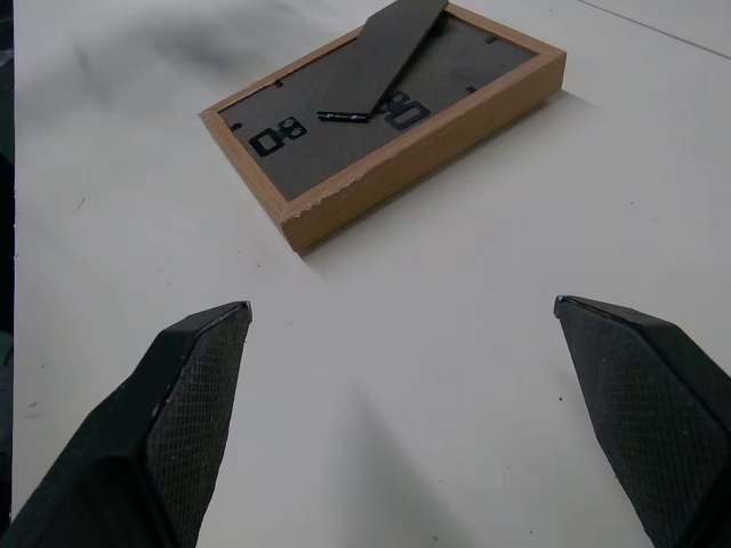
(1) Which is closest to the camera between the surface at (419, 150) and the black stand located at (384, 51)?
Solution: The surface at (419, 150).
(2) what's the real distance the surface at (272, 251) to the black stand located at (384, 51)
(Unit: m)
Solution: Looks like 0.132 metres.
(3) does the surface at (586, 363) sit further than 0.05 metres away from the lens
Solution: Yes
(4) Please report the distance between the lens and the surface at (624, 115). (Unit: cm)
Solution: Roughly 21.6 centimetres.
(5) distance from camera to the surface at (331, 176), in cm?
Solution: Looks like 20.4 centimetres.
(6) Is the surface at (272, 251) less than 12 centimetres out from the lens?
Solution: No
